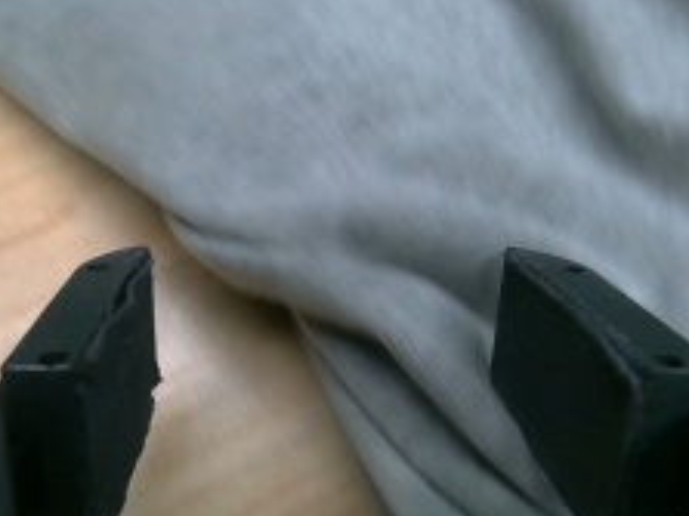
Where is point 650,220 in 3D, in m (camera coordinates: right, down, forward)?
(0.054, -0.007, 0.128)

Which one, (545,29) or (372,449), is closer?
(372,449)

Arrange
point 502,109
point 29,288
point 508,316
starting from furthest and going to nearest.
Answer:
point 502,109, point 29,288, point 508,316

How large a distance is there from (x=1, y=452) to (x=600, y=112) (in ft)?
0.432

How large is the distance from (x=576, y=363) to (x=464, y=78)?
0.279 feet

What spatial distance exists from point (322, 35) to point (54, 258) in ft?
0.249

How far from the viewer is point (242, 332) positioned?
12.4 centimetres

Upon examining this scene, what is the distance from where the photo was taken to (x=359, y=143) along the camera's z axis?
13.0 centimetres

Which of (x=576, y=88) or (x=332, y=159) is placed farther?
(x=576, y=88)

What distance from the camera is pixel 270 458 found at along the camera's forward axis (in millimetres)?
114

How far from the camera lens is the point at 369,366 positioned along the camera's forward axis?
0.338 feet

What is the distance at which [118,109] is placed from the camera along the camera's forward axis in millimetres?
131

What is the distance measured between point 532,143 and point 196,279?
0.233 ft

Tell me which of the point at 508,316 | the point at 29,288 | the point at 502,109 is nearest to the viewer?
the point at 508,316

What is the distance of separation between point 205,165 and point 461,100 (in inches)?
2.21

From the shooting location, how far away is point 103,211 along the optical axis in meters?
0.130

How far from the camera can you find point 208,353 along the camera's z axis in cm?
12.1

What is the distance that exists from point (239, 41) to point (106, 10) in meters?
0.033

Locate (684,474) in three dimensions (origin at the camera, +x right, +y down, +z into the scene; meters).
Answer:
(0.034, 0.022, 0.073)

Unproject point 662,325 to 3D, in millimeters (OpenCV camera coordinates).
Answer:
(35, 8, 80)

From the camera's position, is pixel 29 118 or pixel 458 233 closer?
pixel 458 233

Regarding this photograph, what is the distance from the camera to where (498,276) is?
109 millimetres

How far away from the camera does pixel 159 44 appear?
0.144m
